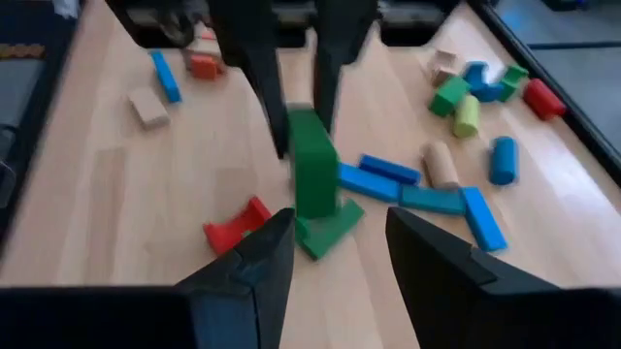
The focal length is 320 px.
Query: Figure out the length of the red block @ (541, 100). Give it in cm.
Result: It's about 6.4 centimeters long.
Query: From the red block @ (541, 100), how far is the light green block @ (467, 115) in cm?
Result: Around 15.1 centimeters.
Query: Find the depth of the red block @ (541, 100). Give it in cm.
Result: About 47.3 centimeters.
Query: I'd like the distance from the camera to the light green block @ (467, 115). Give it in cm.
Result: I'd estimate 42.4 centimeters.
